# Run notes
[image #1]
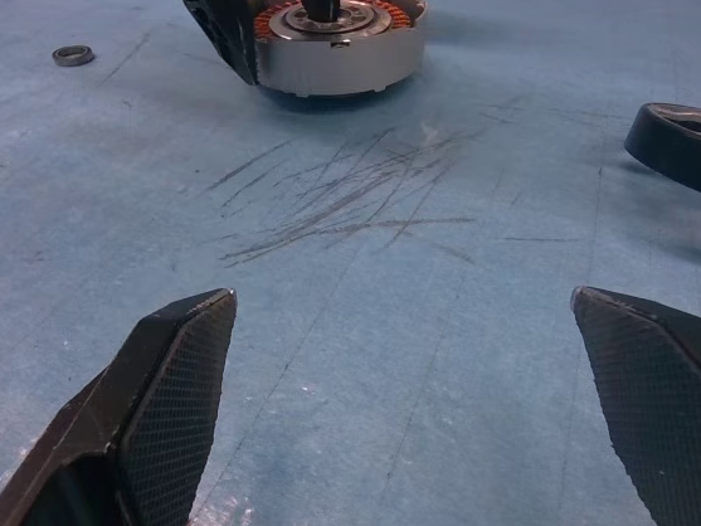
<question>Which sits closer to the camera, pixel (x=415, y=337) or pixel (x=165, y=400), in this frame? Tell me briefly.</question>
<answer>Pixel (x=165, y=400).</answer>
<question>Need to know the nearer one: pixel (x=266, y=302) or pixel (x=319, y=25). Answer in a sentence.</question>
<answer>It's pixel (x=266, y=302).</answer>
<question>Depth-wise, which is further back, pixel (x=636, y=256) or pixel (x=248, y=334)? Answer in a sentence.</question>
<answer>Pixel (x=636, y=256) is the more distant one.</answer>
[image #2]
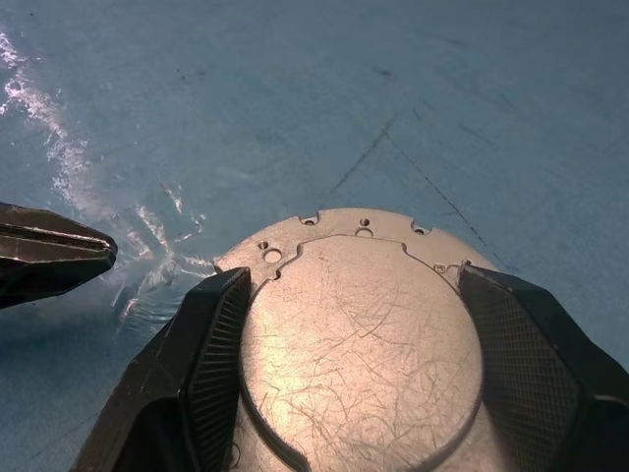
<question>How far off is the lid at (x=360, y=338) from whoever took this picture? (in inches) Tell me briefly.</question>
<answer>3.5 in.</answer>
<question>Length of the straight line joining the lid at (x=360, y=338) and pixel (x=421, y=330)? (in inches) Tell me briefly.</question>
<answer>Looks like 0.6 in.</answer>
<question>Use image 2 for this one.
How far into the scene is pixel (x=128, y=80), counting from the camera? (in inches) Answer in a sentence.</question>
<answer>Its depth is about 8.2 in.</answer>
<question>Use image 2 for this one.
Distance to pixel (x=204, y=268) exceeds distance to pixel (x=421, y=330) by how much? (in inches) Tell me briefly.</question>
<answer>Something like 2.2 in.</answer>
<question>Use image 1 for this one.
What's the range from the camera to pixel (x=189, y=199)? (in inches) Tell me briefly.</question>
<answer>Depth: 7.5 in.</answer>
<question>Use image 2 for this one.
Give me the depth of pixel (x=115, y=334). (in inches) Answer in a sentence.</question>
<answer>The depth is 5.0 in.</answer>
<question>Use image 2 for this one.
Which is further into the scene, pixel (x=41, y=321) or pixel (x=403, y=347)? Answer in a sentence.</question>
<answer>Pixel (x=41, y=321) is the more distant one.</answer>
